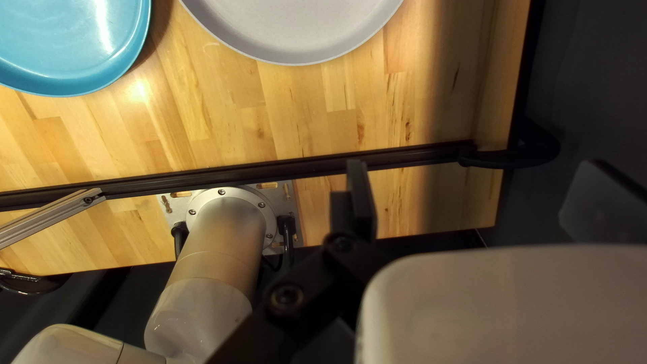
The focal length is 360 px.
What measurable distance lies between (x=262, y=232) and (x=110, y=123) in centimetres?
22.7

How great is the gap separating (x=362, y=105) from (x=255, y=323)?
37.0cm

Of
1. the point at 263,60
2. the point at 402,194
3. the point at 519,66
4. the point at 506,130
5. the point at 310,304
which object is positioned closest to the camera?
the point at 310,304

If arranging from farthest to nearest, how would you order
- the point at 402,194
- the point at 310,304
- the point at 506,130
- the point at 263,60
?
the point at 402,194 → the point at 506,130 → the point at 263,60 → the point at 310,304

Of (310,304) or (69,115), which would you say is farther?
(69,115)

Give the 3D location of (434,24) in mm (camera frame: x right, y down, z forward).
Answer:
(122, -167, 383)

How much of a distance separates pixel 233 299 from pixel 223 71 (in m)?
0.25

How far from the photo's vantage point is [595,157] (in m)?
0.43

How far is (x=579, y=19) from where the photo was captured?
1.396 feet

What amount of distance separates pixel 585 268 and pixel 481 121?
16.14 inches

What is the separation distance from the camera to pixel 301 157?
18.36 inches

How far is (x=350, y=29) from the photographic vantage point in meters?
0.38

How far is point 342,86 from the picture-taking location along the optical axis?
417 millimetres

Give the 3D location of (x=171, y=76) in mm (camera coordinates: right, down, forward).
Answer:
(-169, -118, 407)

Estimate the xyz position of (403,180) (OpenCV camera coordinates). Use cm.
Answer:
(11.4, 0.0, 48.7)

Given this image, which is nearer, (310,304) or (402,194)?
(310,304)

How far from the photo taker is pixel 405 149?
46.1 cm

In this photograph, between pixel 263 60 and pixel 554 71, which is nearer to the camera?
pixel 263 60

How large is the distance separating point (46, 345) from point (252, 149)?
11.07 inches

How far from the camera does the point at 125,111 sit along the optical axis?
42.9 cm

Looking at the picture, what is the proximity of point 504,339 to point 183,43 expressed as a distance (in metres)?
0.41

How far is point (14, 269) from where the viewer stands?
56.1cm

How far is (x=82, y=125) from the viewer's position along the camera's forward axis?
0.44 m
